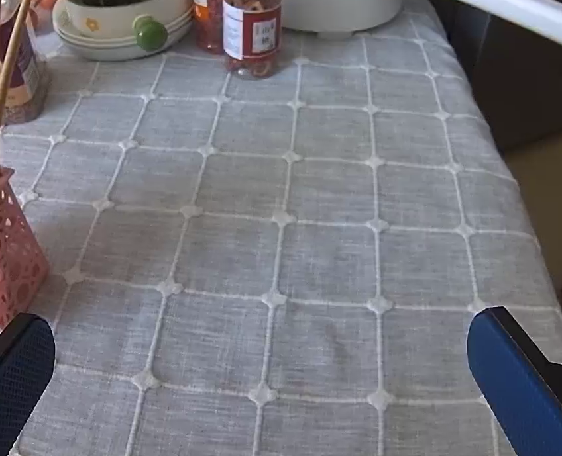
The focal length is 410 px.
Hey, which is nearer the camera, the spot at 247,387 or the spot at 544,400? Answer: spot at 544,400
Which of the spot at 223,42 or the spot at 455,155 is the shorter distance from the camera? Answer: spot at 455,155
how far away is the spot at 137,434 from the spot at 223,42
I need it in m. Digits only. Answer: 0.400
Which sits closer to the camera, the spot at 379,94 or the spot at 137,434, in this frame? Answer: spot at 137,434
